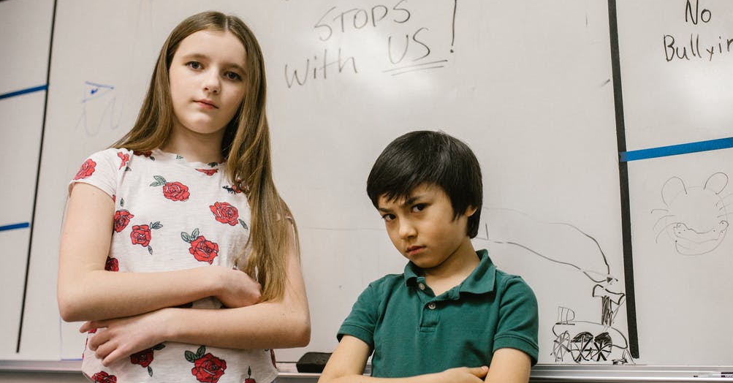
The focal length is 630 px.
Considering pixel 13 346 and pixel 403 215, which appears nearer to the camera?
pixel 403 215

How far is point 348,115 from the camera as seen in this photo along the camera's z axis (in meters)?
1.50

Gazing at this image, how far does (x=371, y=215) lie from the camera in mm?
1418

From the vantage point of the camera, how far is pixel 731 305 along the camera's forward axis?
108 cm

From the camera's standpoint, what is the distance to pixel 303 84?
1.58 m

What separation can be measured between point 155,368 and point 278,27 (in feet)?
3.23

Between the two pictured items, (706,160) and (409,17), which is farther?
(409,17)

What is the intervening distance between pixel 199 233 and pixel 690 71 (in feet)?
3.09

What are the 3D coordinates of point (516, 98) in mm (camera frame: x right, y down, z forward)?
(315, -196, 1316)

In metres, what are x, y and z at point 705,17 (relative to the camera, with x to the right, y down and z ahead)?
(0.65, -0.33, 1.18)

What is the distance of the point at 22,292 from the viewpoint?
1.87 m

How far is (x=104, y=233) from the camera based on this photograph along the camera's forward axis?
3.22 ft

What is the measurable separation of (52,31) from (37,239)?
0.68m

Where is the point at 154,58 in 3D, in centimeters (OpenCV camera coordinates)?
(-61, -39, 182)

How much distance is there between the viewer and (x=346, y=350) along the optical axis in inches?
39.5

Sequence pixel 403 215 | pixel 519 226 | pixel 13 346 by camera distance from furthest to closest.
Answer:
pixel 13 346 > pixel 519 226 > pixel 403 215

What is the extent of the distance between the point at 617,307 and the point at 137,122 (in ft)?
3.10

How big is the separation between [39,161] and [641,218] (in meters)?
1.71

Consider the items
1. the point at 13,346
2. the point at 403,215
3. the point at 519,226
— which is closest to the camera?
the point at 403,215

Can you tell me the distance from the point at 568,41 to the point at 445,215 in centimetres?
55

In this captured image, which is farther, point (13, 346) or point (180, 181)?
point (13, 346)

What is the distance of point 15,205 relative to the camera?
1.95 metres

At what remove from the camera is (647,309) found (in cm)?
113
